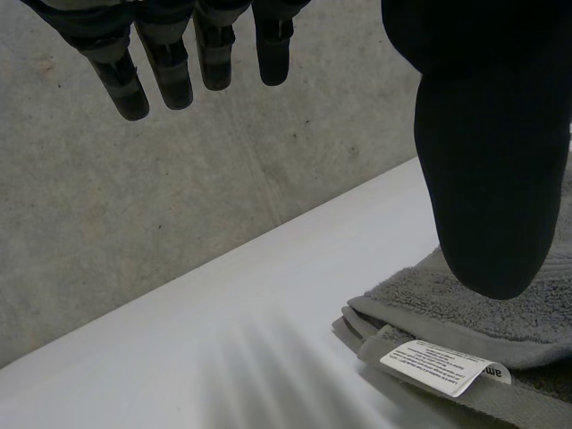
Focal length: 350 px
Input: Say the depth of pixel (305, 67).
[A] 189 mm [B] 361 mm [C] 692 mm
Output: [C]
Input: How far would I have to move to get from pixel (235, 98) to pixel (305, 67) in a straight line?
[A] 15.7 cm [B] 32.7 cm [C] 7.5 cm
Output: [A]
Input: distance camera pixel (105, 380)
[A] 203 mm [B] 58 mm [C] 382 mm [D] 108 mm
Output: [C]
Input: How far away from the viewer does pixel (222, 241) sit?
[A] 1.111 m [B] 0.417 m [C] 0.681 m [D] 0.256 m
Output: [C]
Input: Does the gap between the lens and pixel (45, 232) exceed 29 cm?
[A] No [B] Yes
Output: [B]
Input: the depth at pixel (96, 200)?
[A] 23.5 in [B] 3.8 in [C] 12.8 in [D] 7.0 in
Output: [A]
